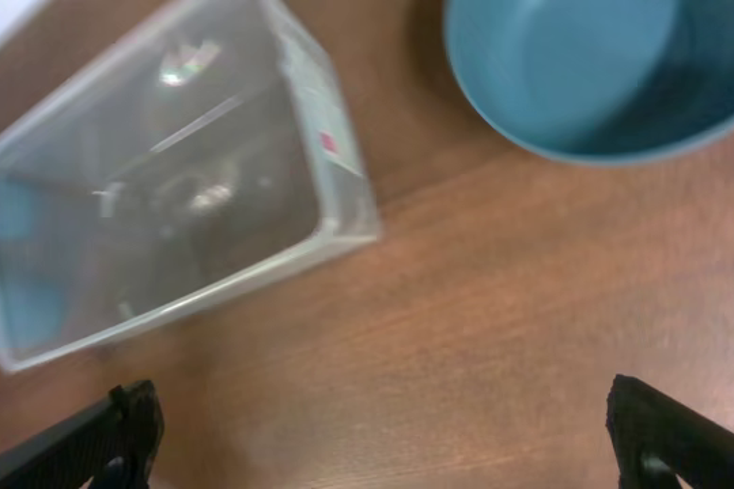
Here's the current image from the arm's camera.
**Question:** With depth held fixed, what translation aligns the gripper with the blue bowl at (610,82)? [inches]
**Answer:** right: 5.6; up: 2.0

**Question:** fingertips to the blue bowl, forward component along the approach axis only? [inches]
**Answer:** 8.2

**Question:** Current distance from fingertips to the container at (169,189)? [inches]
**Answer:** 14.8

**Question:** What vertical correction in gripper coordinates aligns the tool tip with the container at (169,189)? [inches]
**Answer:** down: 2.1

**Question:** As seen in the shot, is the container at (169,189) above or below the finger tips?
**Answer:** above

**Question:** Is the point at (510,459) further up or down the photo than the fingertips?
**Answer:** down

